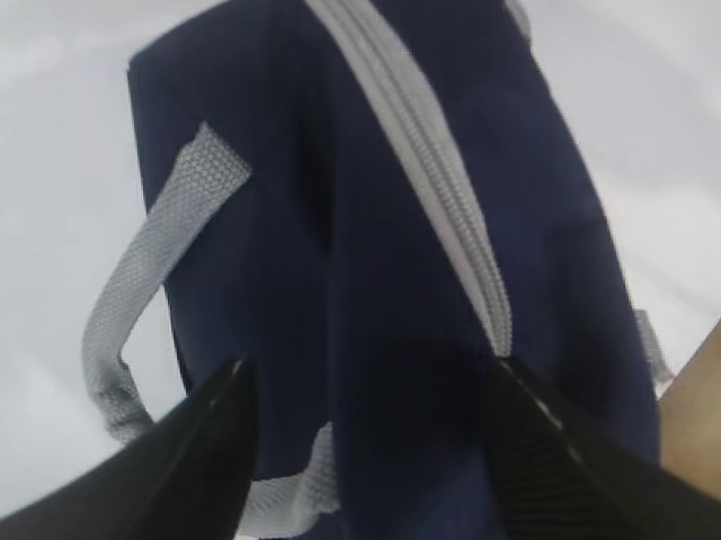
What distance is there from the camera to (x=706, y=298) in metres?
0.38

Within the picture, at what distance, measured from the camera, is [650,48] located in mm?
431

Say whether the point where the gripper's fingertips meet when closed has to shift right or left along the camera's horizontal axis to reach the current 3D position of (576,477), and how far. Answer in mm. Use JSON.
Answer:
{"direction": "right", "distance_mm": 27}

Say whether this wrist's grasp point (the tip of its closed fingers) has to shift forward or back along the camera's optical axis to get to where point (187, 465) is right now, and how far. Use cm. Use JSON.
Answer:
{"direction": "back", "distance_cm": 4.2}

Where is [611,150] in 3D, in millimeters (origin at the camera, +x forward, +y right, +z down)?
(403, 181, -74)

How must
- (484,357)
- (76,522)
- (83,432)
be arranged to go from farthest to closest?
(83,432) → (484,357) → (76,522)

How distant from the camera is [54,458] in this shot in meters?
0.31

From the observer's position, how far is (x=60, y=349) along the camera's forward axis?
32.7 cm

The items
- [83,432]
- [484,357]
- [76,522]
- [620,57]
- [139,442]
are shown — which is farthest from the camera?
[620,57]

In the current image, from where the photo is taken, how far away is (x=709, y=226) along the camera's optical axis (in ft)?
1.29

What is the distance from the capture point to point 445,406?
0.12 m

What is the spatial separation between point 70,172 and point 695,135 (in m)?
0.44

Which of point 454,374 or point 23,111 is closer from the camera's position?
point 454,374

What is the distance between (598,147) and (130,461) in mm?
398

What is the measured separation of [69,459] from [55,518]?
292mm

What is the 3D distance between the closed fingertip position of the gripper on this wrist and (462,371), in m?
0.02

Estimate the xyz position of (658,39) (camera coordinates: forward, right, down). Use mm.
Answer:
(434, 231, -165)

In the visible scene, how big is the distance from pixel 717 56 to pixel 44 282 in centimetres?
50.9

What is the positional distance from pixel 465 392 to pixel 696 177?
1.203 ft

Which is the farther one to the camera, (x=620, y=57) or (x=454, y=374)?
(x=620, y=57)

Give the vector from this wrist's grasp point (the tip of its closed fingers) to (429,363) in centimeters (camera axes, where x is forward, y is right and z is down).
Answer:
(0.0, 1.3, -0.7)

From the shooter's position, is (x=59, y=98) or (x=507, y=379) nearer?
(x=507, y=379)

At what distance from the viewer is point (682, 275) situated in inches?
15.04

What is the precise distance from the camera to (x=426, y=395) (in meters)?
0.12

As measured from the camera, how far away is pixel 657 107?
416 mm

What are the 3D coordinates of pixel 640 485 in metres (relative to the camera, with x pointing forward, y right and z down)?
(0.072, 0.036, 0.030)

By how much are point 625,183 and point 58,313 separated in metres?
0.38
